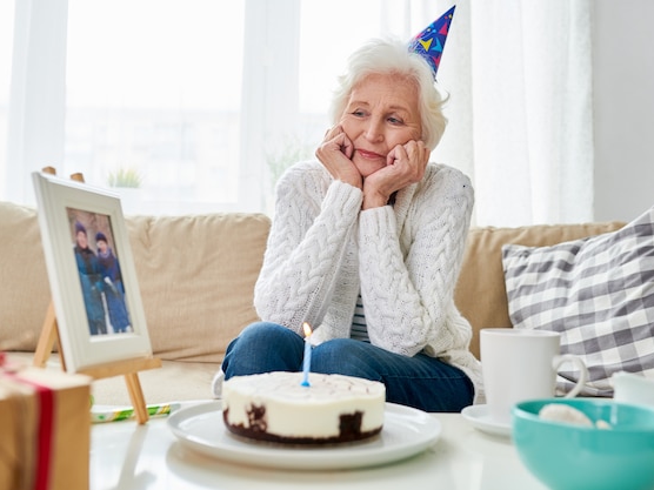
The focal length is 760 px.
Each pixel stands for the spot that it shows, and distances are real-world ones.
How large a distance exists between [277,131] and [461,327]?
1507 mm

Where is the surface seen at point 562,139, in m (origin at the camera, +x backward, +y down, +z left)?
(-3.15, -0.44, -0.97)

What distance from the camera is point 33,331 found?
2162 mm

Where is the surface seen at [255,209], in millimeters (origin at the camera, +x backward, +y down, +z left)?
(-3067, -142, 286)

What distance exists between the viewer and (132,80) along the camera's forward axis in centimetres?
304

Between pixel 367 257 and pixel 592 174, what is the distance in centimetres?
175

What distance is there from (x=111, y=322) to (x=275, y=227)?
0.96 meters

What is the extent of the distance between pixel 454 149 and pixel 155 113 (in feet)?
3.92

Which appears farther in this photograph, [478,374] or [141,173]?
[141,173]

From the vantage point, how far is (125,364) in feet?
2.96

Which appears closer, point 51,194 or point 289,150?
point 51,194

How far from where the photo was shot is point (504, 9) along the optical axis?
10.3ft

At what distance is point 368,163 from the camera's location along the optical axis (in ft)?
6.16

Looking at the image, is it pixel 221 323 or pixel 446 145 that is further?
pixel 446 145

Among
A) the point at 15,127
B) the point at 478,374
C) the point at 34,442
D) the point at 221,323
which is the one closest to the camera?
the point at 34,442

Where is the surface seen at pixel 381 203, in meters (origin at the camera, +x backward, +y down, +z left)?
(-1.79, -0.10, -0.13)

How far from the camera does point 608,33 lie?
322cm

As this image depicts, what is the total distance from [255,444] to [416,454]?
0.18 metres

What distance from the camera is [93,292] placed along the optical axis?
2.88ft

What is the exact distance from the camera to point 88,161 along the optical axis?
9.84ft

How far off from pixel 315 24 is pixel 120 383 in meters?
1.85

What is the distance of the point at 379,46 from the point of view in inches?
74.5

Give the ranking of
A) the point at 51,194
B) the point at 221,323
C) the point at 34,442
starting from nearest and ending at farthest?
1. the point at 34,442
2. the point at 51,194
3. the point at 221,323
